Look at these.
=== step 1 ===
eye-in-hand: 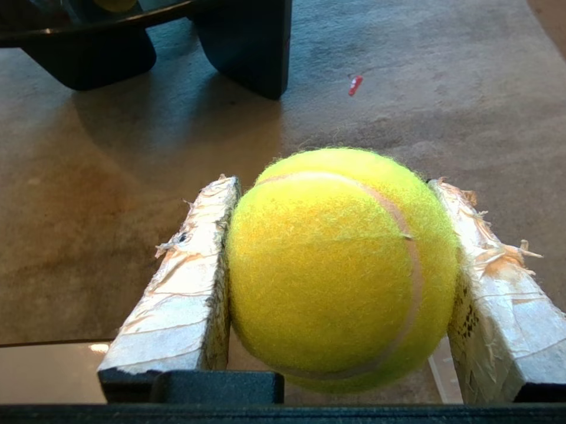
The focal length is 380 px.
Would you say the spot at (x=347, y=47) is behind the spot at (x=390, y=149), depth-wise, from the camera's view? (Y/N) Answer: Y
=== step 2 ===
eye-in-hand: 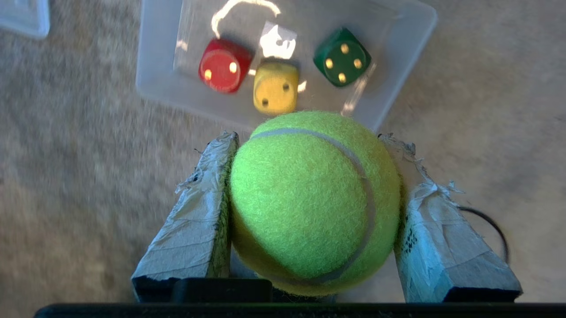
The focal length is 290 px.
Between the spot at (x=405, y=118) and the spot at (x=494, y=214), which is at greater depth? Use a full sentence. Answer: From the camera's viewpoint, the farther of the spot at (x=405, y=118) and the spot at (x=494, y=214) is the spot at (x=494, y=214).
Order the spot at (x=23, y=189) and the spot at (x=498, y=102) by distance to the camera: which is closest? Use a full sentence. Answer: Of the spot at (x=23, y=189) and the spot at (x=498, y=102), nearest the camera position is the spot at (x=498, y=102).
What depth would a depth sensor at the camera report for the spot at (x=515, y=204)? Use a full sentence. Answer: The spot at (x=515, y=204) has a depth from the camera of 451 millimetres.
